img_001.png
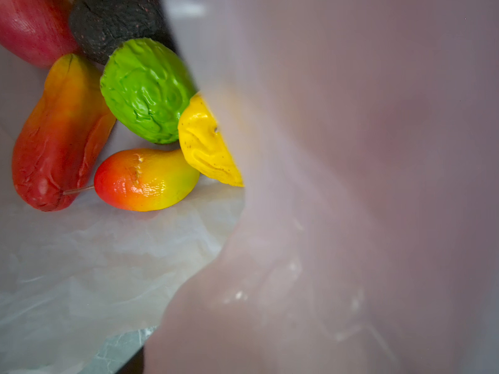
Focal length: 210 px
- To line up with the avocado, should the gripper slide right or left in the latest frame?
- left
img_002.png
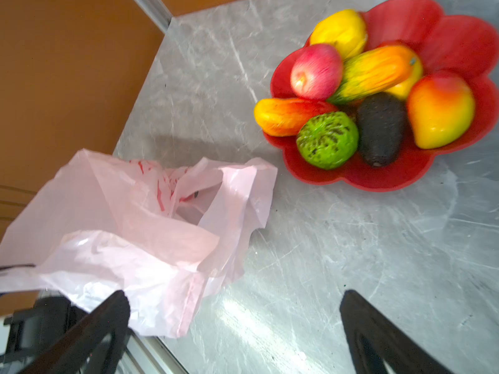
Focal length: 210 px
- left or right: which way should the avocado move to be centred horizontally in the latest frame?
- left
